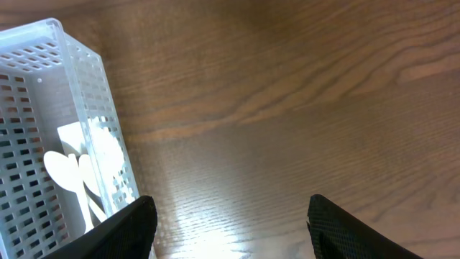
- depth reading for the white basket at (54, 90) (inches): 12.5
- the white basket side-to-side offset from the gripper axis (inches): 9.4 left
